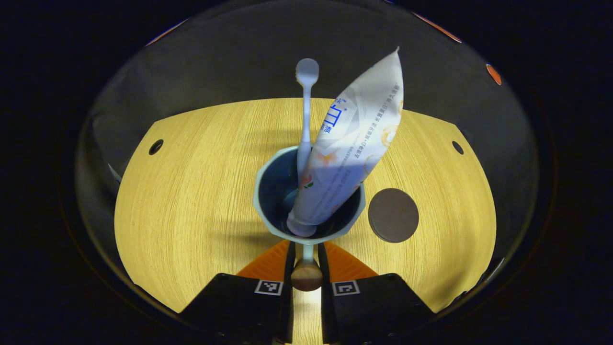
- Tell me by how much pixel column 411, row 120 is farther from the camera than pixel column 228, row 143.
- 0.067 meters.
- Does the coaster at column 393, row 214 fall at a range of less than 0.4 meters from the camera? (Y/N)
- Y.
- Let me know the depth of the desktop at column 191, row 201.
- 0.220 meters.
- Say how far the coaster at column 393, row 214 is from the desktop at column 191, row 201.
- 0.353 meters.
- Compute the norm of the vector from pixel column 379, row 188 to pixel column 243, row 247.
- 0.246 meters.
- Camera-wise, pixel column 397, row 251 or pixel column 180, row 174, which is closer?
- Pixel column 397, row 251.
